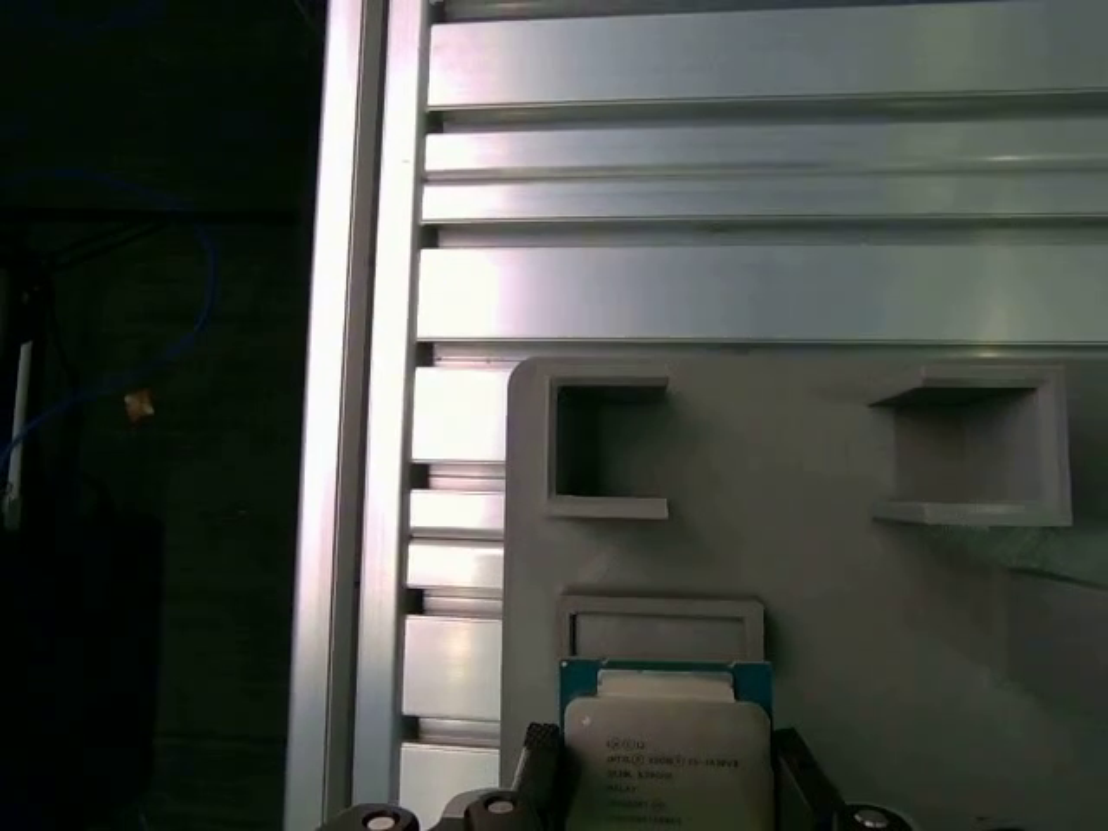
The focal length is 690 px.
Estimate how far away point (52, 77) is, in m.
1.211
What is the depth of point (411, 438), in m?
0.223
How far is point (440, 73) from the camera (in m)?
0.232
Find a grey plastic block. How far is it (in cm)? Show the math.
Pixel: (979, 428)
Endpoints: (895, 444), (1067, 444)
Apparent span = 1067 - 895 = 172 px
Real span ≈ 4.5 cm
Distance = focal length × real span / apparent span = 690 × 4.5 / 172 = 18.1 cm
